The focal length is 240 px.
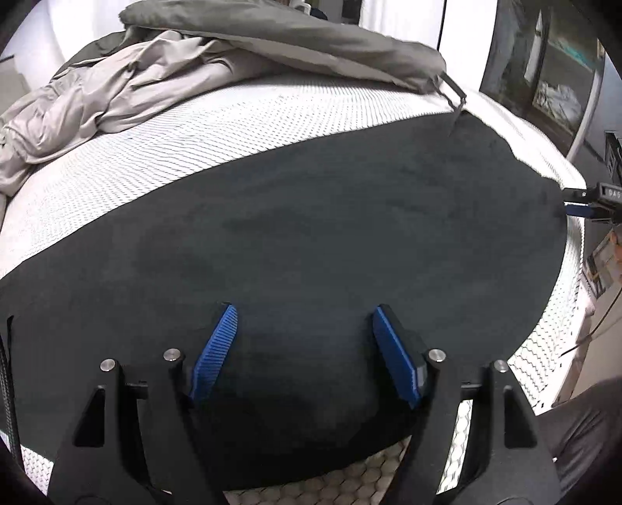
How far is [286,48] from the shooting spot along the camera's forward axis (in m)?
0.388

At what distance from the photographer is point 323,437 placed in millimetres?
106

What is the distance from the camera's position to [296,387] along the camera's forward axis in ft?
0.406

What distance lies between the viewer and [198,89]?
1.311ft

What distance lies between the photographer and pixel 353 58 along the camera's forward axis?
1.275 ft

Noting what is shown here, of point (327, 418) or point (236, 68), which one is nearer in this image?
point (327, 418)

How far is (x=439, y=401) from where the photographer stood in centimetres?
5.7

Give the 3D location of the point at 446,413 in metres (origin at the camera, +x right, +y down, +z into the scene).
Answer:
(0.043, 0.048, 0.051)

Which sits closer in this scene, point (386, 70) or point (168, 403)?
point (168, 403)

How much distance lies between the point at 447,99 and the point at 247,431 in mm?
697

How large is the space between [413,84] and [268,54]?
1.125 feet

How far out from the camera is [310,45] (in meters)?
0.371

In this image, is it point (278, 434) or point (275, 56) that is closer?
point (278, 434)

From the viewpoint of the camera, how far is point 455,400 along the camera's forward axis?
56 mm

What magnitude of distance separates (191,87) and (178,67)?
69 millimetres

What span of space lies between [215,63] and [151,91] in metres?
0.160

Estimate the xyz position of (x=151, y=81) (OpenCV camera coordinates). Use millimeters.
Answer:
(-327, -366, 336)
